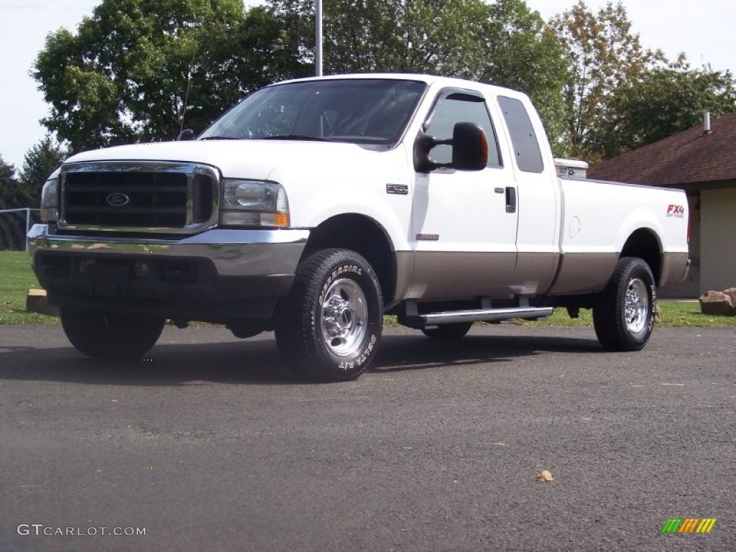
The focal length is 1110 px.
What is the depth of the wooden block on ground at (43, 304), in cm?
1217.2
